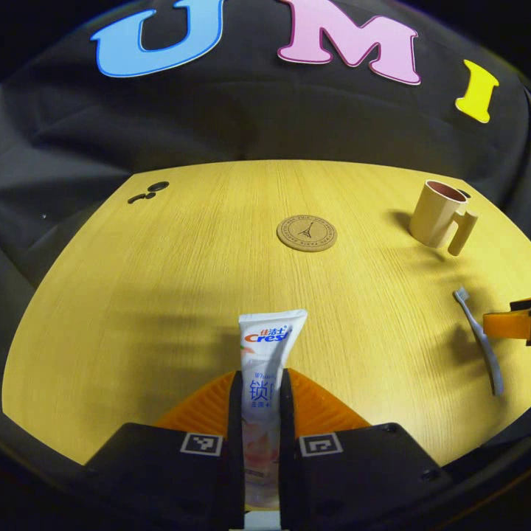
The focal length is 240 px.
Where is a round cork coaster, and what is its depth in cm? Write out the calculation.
Position in the image: (304, 231)
Endpoints: (277, 229), (335, 236)
Span in the image = √((335 - 277)² + (236 - 229)²) = 58 px
True span ≈ 9.0 cm
Distance from the camera = focal length × true span / span in the image = 240 × 9.0 / 58 = 37.2 cm
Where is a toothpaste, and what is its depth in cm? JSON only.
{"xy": [268, 329], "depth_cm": 14.0}
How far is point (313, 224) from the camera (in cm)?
36.5
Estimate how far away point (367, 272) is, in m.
0.296
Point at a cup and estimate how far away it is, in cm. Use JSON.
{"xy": [442, 211], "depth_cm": 27.5}
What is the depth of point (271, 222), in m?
0.370
